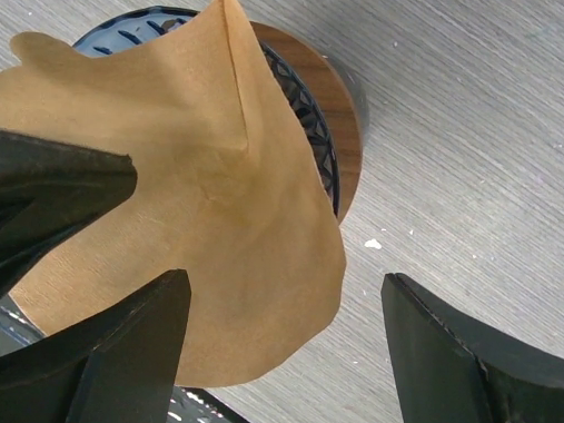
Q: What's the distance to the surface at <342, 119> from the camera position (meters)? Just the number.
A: 0.175
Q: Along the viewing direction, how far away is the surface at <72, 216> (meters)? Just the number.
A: 0.116
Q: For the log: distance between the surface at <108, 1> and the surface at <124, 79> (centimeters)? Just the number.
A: 23.9
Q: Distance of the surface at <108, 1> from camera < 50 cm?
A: Yep.
